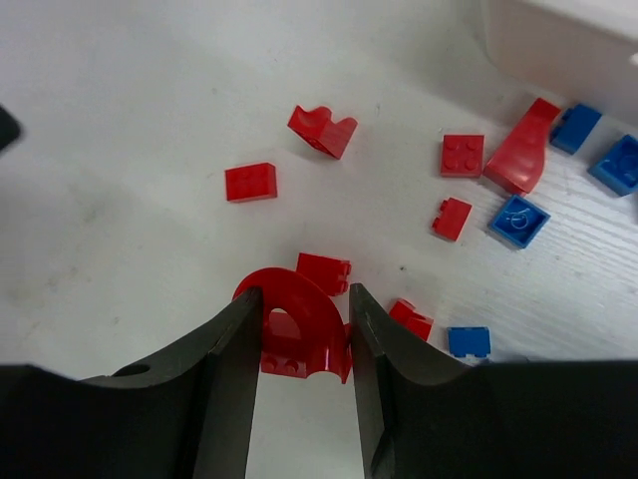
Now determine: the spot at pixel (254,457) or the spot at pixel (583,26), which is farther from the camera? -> The spot at pixel (254,457) is more distant.
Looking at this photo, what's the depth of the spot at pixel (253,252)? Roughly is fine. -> Estimated at 20 cm.
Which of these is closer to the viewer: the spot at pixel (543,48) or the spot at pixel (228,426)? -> Should be the spot at pixel (228,426).
